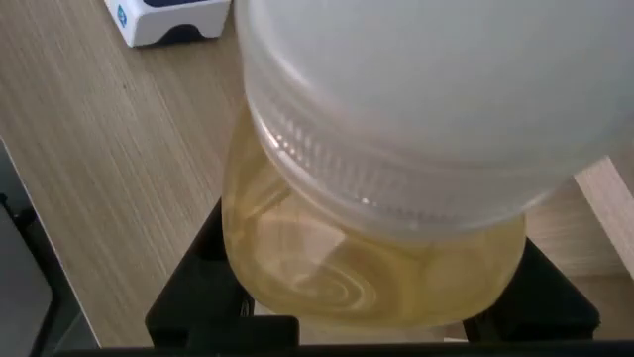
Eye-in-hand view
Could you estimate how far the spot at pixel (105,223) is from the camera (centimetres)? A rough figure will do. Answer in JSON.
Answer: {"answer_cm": 29}
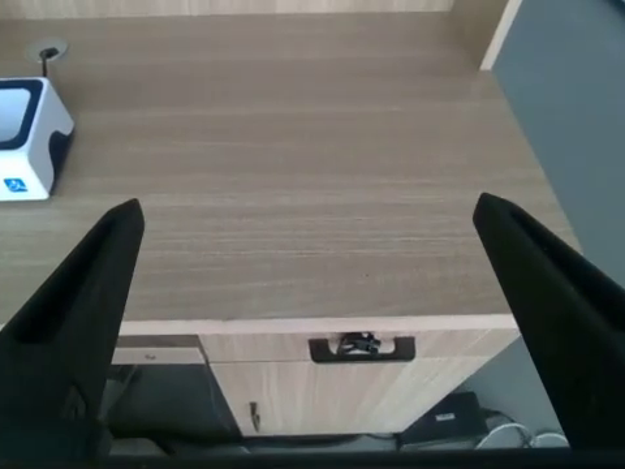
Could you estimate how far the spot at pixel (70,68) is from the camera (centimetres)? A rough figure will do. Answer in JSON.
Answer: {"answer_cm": 54}
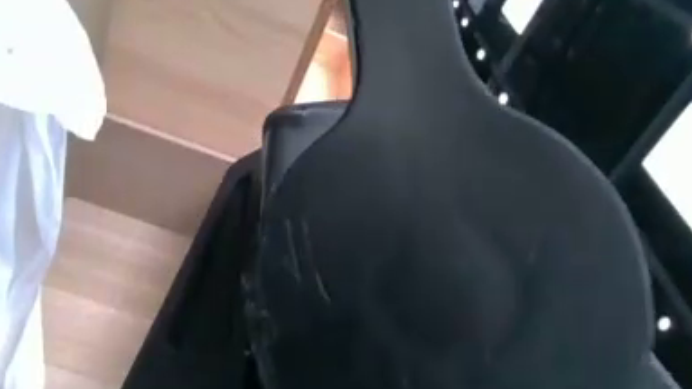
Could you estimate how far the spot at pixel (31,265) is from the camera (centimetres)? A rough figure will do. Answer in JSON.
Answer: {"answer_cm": 48}
